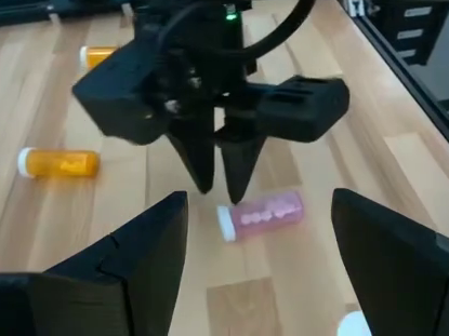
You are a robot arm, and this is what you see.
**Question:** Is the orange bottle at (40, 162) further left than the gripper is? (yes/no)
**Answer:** Yes

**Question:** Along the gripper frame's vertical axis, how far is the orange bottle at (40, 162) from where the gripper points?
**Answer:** In the gripper's own frame, the vertical correction needed to align with the orange bottle at (40, 162) is 64 millimetres down.

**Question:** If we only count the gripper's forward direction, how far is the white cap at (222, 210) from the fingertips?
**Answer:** That'd be 150 millimetres.

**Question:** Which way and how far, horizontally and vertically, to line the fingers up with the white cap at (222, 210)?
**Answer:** 15 millimetres to the left and 90 millimetres down, then it's aligned.

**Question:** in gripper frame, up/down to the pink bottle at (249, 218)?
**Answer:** About 94 millimetres down.

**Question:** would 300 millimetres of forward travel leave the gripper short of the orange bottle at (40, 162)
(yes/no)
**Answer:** No

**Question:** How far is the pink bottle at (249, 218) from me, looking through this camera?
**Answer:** Somewhere near 276 millimetres.

